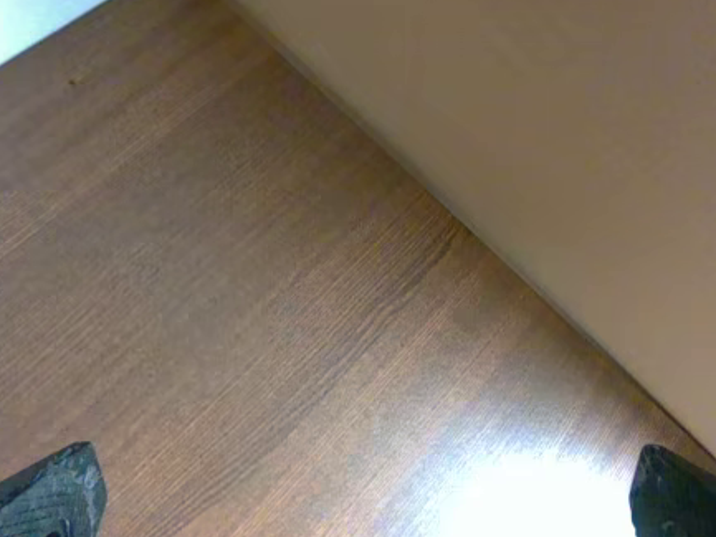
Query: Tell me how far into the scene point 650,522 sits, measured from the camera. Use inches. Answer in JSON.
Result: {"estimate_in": 3.4}
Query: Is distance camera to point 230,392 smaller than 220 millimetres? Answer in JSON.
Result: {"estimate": false}
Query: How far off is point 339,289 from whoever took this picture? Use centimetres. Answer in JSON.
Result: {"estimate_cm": 49.4}
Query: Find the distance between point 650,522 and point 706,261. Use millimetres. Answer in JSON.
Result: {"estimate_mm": 341}
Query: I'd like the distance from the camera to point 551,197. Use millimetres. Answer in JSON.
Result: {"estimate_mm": 429}
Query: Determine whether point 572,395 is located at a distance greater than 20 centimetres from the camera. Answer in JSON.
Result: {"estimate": true}
